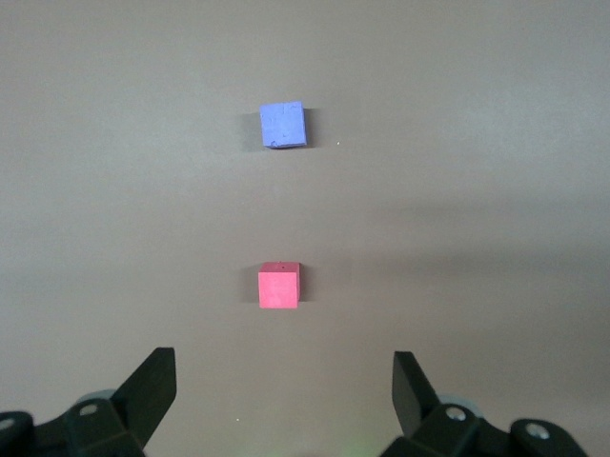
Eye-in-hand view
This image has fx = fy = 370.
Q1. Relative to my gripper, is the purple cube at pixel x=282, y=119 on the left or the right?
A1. left

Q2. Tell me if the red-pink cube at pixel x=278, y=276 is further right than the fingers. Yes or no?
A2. no

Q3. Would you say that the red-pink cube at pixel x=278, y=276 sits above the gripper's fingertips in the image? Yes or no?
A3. yes

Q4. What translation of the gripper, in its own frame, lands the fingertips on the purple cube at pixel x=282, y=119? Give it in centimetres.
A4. left 2.7 centimetres, up 19.2 centimetres, forward 38.6 centimetres

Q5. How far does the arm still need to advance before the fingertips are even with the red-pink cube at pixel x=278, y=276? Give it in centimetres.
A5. 40.8 centimetres

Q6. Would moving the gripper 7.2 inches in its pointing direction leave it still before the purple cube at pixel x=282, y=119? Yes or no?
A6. yes

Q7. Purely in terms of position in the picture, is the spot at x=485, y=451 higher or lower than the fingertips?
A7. lower

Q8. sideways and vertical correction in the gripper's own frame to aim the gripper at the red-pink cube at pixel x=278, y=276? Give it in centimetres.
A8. left 3.6 centimetres, down 4.2 centimetres

